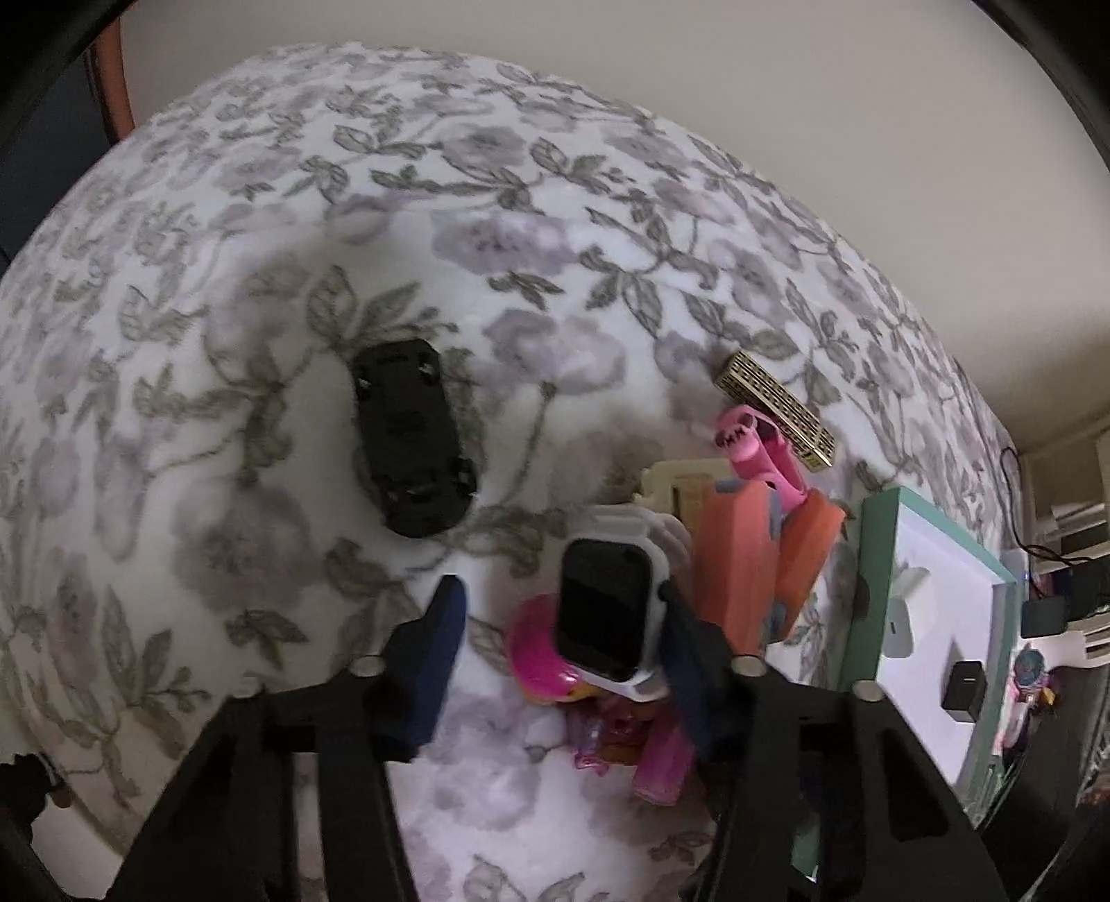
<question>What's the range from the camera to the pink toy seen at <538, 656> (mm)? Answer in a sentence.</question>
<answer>The pink toy seen at <538, 656> has a depth from the camera of 125 millimeters.</answer>
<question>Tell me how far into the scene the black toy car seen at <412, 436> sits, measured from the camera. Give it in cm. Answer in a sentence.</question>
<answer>The depth of the black toy car seen at <412, 436> is 14.4 centimeters.</answer>
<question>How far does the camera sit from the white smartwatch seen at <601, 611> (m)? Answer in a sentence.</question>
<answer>From the viewpoint of this photo, the white smartwatch seen at <601, 611> is 0.107 meters away.</answer>
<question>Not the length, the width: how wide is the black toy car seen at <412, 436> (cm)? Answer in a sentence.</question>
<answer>The black toy car seen at <412, 436> is approximately 3.6 centimeters in width.</answer>
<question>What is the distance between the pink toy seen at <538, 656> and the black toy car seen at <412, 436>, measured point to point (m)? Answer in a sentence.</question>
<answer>The actual distance between the pink toy seen at <538, 656> and the black toy car seen at <412, 436> is close to 0.085 meters.</answer>
